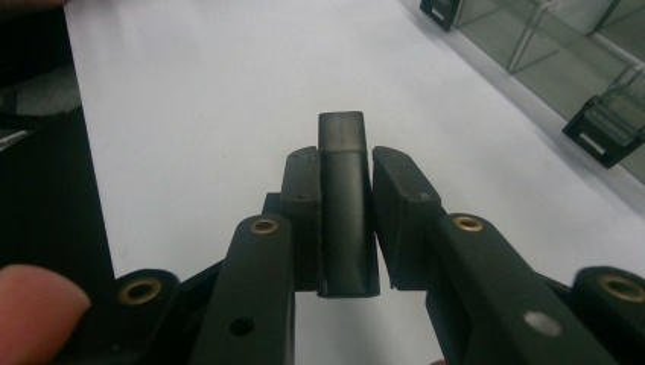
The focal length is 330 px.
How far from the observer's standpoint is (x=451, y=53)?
200 mm

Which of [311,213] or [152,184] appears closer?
[311,213]

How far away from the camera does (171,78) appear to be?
0.217 metres

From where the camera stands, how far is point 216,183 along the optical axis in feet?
0.573

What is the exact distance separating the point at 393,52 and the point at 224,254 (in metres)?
0.155

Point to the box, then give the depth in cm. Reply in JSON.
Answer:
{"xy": [531, 46], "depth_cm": 16.4}

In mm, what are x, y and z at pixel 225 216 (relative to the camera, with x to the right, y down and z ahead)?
(-48, 17, 165)

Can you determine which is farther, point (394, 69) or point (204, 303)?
point (394, 69)

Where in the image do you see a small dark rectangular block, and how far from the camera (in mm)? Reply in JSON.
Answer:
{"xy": [341, 133], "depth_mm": 115}

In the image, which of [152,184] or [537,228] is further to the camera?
[152,184]

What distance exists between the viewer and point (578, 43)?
0.141 m

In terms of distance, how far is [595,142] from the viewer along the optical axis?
0.149 m

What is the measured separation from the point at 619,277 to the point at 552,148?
12.3cm

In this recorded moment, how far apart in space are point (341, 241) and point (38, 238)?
0.733ft

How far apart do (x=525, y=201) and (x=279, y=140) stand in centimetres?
12.6

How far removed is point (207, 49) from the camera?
226 mm

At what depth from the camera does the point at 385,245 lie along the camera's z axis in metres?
0.091

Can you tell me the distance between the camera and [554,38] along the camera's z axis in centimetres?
15.0

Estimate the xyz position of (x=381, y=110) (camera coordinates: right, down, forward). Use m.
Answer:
(0.033, -0.040, 0.186)
